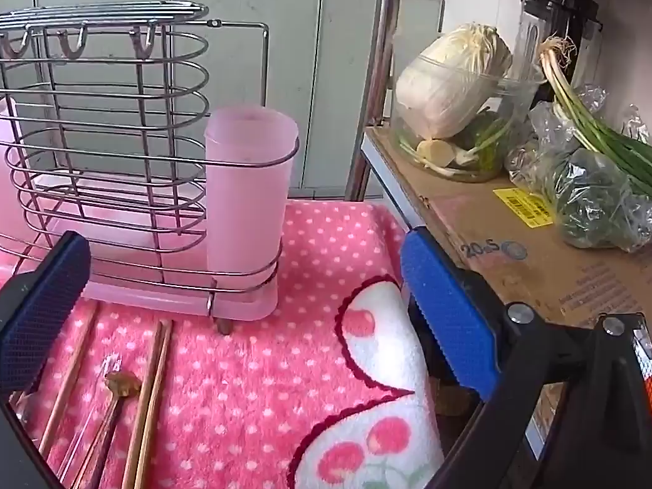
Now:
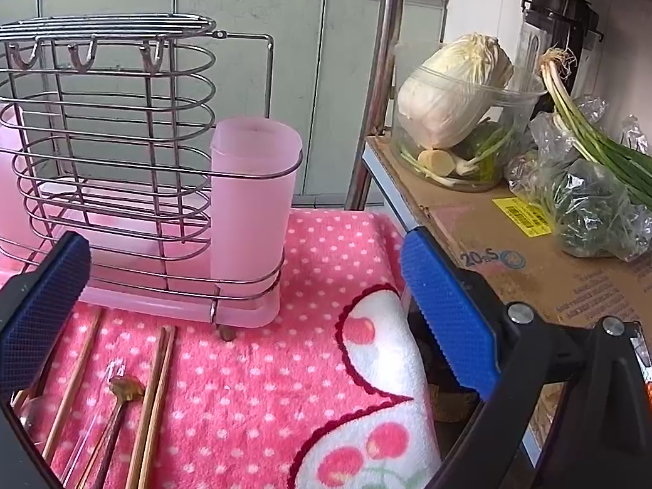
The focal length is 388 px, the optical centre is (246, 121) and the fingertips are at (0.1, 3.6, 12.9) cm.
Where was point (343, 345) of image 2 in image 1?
[342, 338]
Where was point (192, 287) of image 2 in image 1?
[188, 280]
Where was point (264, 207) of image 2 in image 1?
[260, 197]
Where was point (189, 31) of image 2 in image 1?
[180, 16]
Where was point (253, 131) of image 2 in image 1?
[249, 119]
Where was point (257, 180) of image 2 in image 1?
[252, 168]
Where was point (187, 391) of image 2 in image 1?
[184, 386]
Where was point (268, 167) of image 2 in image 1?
[263, 155]
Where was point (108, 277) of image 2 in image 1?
[104, 270]
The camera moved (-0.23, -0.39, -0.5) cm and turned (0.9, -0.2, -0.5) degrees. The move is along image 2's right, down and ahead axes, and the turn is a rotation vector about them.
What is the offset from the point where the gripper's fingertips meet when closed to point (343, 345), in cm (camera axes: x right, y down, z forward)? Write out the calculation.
In image 1: (342, 338)
Lens distortion: too large to triangulate
Depth by eye ≈ 27.3 cm
Right of the camera ≈ 8.0 cm
Down from the camera ≈ 18.4 cm
Offset = (right, down, depth) - fingertips = (8.0, 18.4, 27.3) - (0.1, 3.6, 12.9) = (7.9, 14.8, 14.4) cm
Is that point where the fingertips would close? no
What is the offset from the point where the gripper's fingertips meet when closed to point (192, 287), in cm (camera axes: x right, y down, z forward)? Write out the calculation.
In image 1: (188, 280)
Lens distortion: small
With the camera's turn undone = (188, 280) rotated by (-0.9, 0.2, 0.5) degrees = (188, 287)
Parallax in x = 188 - 192 = -4 px, too small to triangulate
Depth by eye ≈ 28.4 cm
Right of the camera ≈ -4.3 cm
Down from the camera ≈ 13.1 cm
Offset = (right, down, depth) - fingertips = (-4.3, 13.1, 28.4) - (0.1, 3.6, 12.9) = (-4.4, 9.5, 15.5) cm
Is that point where the fingertips would close? no
